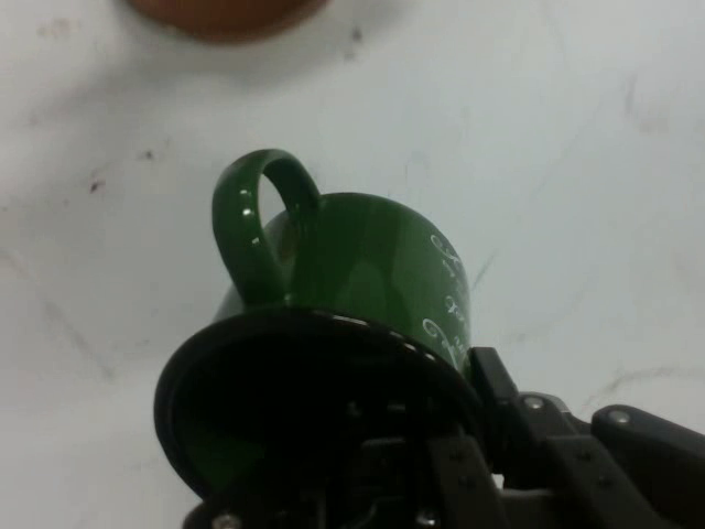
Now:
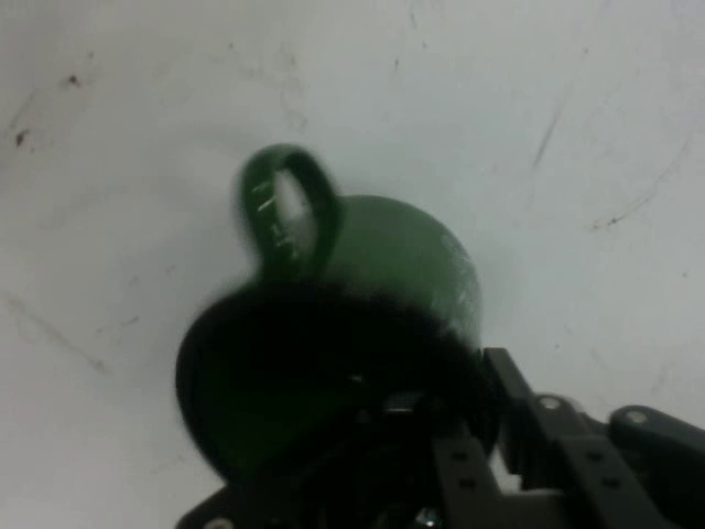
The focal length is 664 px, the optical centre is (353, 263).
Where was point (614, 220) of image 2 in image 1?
[522, 336]
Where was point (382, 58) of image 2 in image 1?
[381, 189]
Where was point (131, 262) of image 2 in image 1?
[158, 295]
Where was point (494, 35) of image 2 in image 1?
[460, 191]
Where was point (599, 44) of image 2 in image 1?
[530, 213]
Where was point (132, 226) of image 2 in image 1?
[167, 268]
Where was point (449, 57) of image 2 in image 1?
[428, 199]
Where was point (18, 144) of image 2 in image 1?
[95, 190]
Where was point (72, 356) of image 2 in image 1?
[88, 360]
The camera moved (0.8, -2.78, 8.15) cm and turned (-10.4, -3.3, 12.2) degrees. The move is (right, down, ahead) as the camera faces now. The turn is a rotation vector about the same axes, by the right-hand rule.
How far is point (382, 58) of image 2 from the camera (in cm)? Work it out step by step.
Same point in image 1: (381, 189)
Lens distortion: small
Corrected for the turn = (381, 189) rotated by (10.4, 3.3, -12.2) degrees = (391, 55)
Disparity in x = 391 - 382 = 9 px, too small to triangulate
Estimated depth ≈ 24.5 cm
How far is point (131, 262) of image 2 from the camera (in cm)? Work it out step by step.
Same point in image 1: (158, 295)
Lens distortion: small
Corrected for the turn = (158, 295) rotated by (10.4, 3.3, -12.2) degrees = (197, 211)
Disparity in x = 197 - 131 = 66 px
Pixels from centre = 197 - 353 = -156 px
Depth = (focal length · move right - pixels from centre · move ahead) / disparity = (664 · 0.8 - (-156) · 8.15) / 66 = (531.2 - (-1271.4)) / 66 = 1802.6 / 66 = 27.3 cm
